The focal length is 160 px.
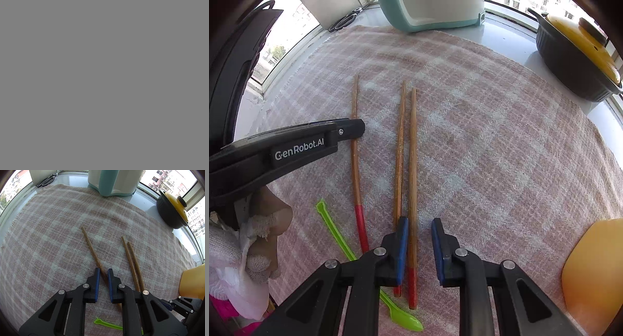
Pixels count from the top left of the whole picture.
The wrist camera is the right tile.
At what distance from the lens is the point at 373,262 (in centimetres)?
6.7

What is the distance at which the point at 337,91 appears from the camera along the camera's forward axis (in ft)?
0.578

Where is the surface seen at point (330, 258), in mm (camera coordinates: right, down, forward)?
(-96, 86, 140)

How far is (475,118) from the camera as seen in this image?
136 mm

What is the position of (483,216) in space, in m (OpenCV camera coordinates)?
(0.054, 0.030, 0.122)

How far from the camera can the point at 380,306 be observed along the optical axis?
122 millimetres

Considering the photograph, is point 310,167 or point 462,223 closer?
point 462,223

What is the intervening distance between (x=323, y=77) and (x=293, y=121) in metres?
0.087

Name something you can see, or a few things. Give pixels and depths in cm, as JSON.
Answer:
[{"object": "green plastic spoon", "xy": [338, 232], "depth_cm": 14.1}]

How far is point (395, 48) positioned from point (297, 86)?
0.212 m

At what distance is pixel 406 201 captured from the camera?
13.5 centimetres

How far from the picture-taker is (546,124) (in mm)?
120

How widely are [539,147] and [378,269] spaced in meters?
0.165

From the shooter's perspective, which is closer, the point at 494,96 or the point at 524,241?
the point at 524,241

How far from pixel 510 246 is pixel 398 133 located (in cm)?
14.6

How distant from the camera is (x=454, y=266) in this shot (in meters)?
0.071

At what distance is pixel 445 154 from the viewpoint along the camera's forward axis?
13.6 centimetres

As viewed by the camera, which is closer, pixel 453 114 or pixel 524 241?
pixel 524 241
